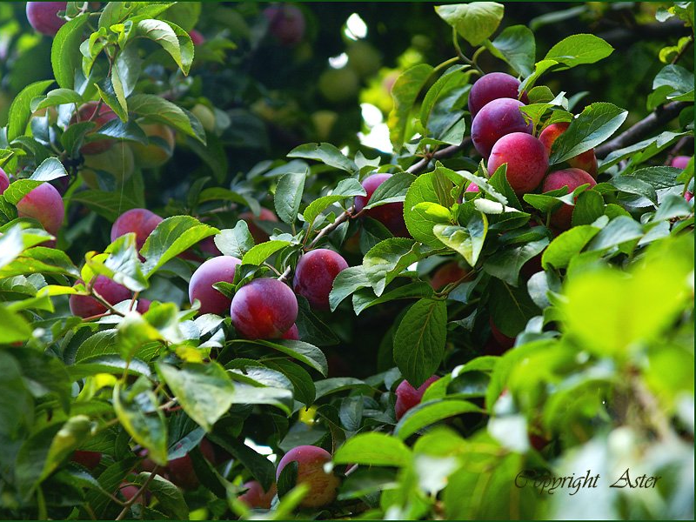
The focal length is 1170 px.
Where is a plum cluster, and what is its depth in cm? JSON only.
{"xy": [521, 143], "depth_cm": 77.2}
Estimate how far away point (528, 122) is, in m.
0.812
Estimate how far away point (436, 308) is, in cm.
77.2
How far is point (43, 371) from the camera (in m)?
0.636
